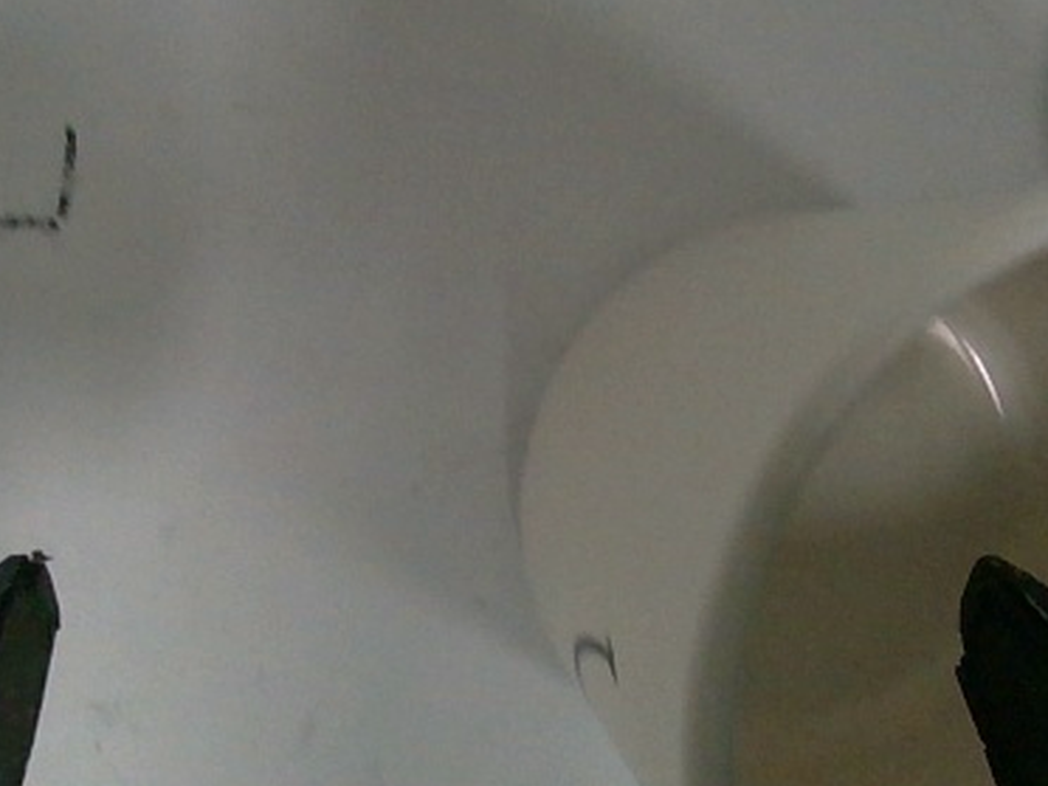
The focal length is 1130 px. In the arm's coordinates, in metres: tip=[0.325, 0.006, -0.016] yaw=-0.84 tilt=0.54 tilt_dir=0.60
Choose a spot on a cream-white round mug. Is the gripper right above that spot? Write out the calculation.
Cream-white round mug: pixel (829, 407)
Going straight down, the gripper lands at: (398, 456)
Error right in the picture ≈ 0.028 m
Error up in the picture ≈ 0.014 m
Picture right, in the arm's axes = (cos(yaw), sin(yaw)) = (cos(-0.84), sin(-0.84)) = (0.667, -0.745)
Picture up, in the arm's axes = (-sin(yaw), cos(yaw)) = (0.745, 0.667)
Move = error right · picture right + error up · picture up = 0.028 · (0.667, -0.745) + 0.014 · (0.745, 0.667) = (0.029, -0.012) m
Target = tip + move = (0.325, 0.006) + (0.029, -0.012) = (0.354, -0.006) m
Length of the move = √(0.029² + (-0.012)²) = 0.031 m
Lined up (within 0.02 m)? 0.031 ≥ 0.02, so no
